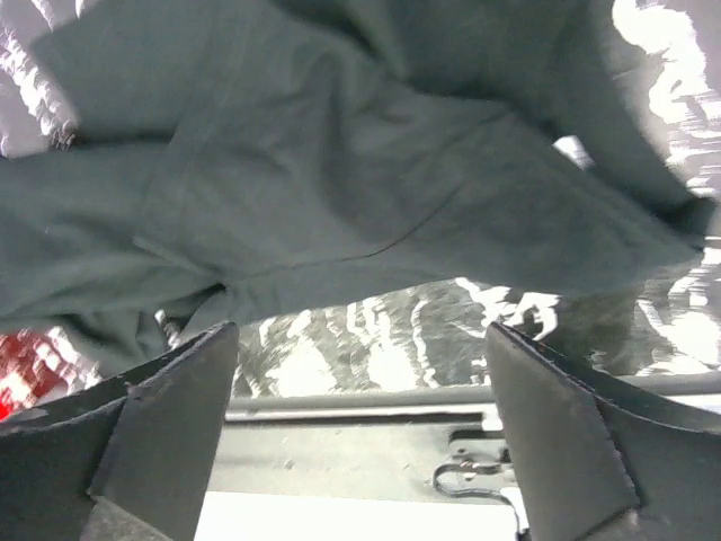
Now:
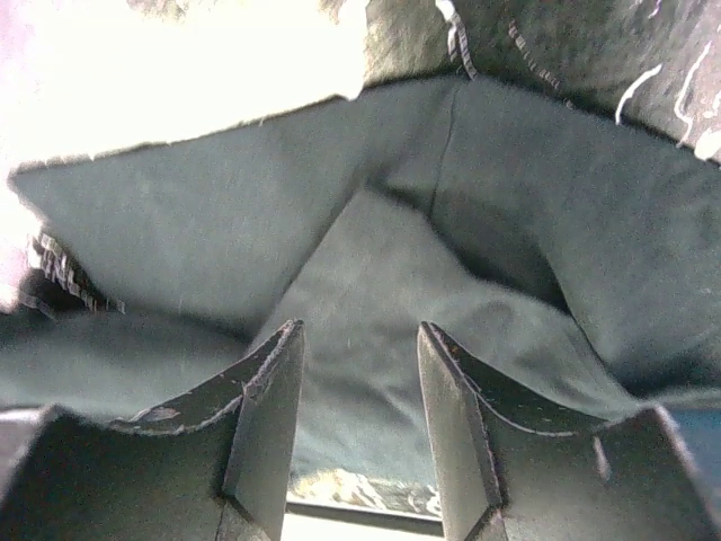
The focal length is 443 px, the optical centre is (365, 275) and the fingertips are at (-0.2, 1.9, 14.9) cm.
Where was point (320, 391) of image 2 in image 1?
[224, 155]
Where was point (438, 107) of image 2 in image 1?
out of view
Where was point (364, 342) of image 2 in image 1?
[252, 116]
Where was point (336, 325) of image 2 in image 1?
[233, 107]
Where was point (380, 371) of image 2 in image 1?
[263, 134]
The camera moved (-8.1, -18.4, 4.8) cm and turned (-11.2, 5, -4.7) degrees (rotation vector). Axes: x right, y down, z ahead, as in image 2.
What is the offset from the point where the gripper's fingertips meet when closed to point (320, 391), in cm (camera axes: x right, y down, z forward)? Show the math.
Match in image 1: (224, 155)
Lens distortion: small
With the camera's turn undone = (224, 155) rotated by (11.2, -5, 4.7) degrees = (182, 35)
Shift in y = 35 - 391 = -356 px
Pixels from centre = 35 - 275 = -240 px
Depth = (focal length * move down - pixels from centre * move ahead) / shift = (443 * (-18.4) - (-240) * 4.8) / (-356) = (-8151.2 - (-1152)) / (-356) = -6999.2 / (-356) = 19.7 cm
Right of the camera = (x - centre x) * depth / focal length = (320 - 365) * 19.7 / 443 = -2.0 cm
Down from the camera = (y - centre y) * depth / focal length = (391 - 275) * 19.7 / 443 = 5.2 cm
Offset = (right, down, depth) - fingertips = (-2.0, 5.2, 19.7) - (-0.2, 1.9, 14.9) = (-1.8, 3.3, 4.8) cm
Is that point where the fingertips would close? no
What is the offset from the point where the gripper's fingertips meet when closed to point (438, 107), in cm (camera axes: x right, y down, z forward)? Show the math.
Match in image 1: out of view, so can't triangulate
Estimated depth ≈ 13.7 cm
Right of the camera = (x - centre x) * depth / focal length = (438 - 365) * 13.7 / 443 = 2.3 cm
Down from the camera = (y - centre y) * depth / focal length = (107 - 275) * 13.7 / 443 = -5.2 cm
Offset = (right, down, depth) - fingertips = (2.3, -5.2, 13.7) - (-0.2, 1.9, 14.9) = (2.5, -7.1, -1.2) cm
Is that point where the fingertips would close? no
